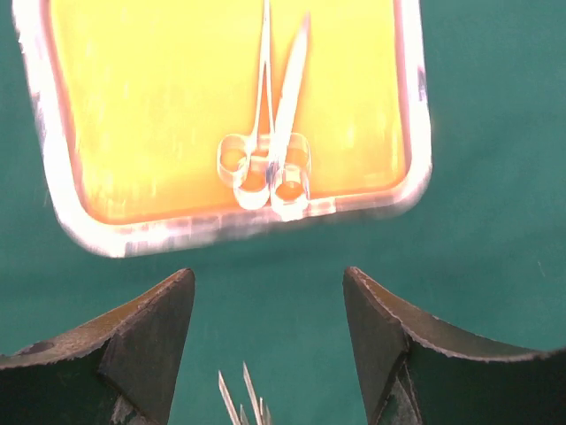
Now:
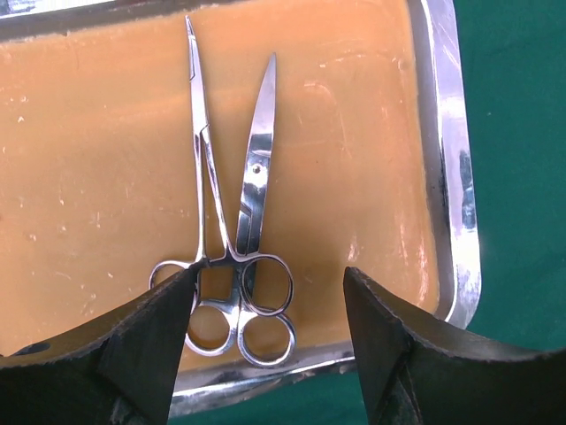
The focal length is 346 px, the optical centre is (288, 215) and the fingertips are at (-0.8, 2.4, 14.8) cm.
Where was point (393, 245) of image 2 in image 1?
[375, 128]
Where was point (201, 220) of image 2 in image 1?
[258, 108]
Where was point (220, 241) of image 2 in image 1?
[268, 122]
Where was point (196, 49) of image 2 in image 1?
[268, 6]
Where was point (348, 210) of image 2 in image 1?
[349, 104]
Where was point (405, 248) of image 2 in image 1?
[382, 129]
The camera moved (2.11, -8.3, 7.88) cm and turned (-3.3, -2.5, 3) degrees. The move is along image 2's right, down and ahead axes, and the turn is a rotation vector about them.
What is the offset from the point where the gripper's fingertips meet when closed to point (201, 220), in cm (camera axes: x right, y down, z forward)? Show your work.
In image 1: (258, 108)
Lens distortion: small
Corrected for the turn = (258, 108) rotated by (3.3, 2.5, -3) degrees = (267, 88)
Parallax in y = 88 − 220 = -132 px
Pixels from centre = 88 − 215 = -127 px
Depth = (focal length × move down − pixels from centre × move ahead) / parallax = (346 × (-8.3) − (-127) × 7.88) / (-132) = (-2871.8 − (-1000.76)) / (-132) = -1871.04 / (-132) = 14.2 cm
Right of the camera = (x − centre x) × depth / focal length = (201 − 288) × 14.2 / 346 = -3.6 cm
Down from the camera = (y − centre y) × depth / focal length = (220 − 215) × 14.2 / 346 = 0.2 cm
Offset = (right, down, depth) − fingertips = (-3.6, 0.2, 14.2) − (-0.8, 2.4, 14.8) = (-2.8, -2.2, -0.6) cm
Is that point where the fingertips would close? no
